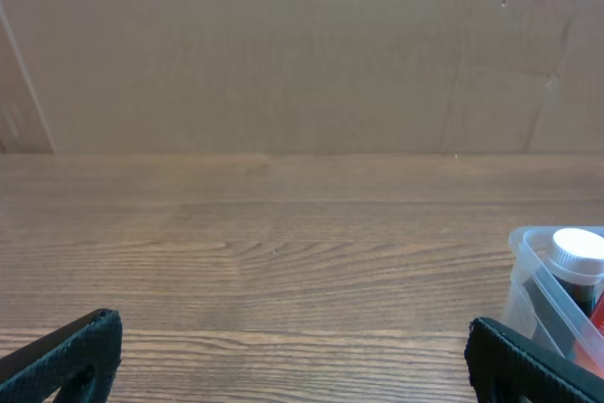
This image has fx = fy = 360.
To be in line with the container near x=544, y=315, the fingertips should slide fifteen centimetres to the right.
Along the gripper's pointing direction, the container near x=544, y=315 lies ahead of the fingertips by nine centimetres.
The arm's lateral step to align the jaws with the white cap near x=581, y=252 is sixteen centimetres to the right.
